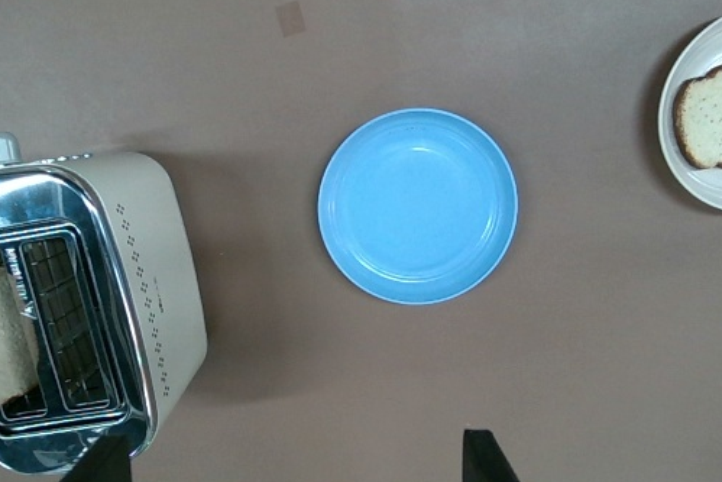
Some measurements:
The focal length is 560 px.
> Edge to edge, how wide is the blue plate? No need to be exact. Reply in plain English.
The blue plate: about 8 inches.
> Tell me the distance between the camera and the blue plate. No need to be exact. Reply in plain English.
I'd say 23 inches.
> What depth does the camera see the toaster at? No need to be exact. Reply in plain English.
The camera is 16 inches from the toaster.
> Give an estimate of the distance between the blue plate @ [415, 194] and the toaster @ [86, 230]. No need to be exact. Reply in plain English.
roughly 12 inches
